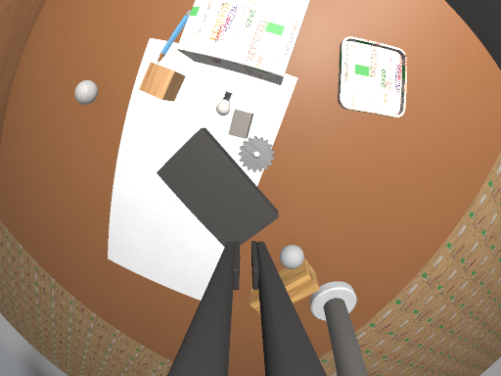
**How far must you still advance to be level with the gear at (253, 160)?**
23.5 centimeters

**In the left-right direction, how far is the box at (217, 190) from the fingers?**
left 4.0 centimeters

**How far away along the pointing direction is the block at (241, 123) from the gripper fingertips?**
22.5 centimeters

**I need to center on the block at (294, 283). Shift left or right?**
right

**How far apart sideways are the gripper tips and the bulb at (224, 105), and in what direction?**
left 2.8 centimeters

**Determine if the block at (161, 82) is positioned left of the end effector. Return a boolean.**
true

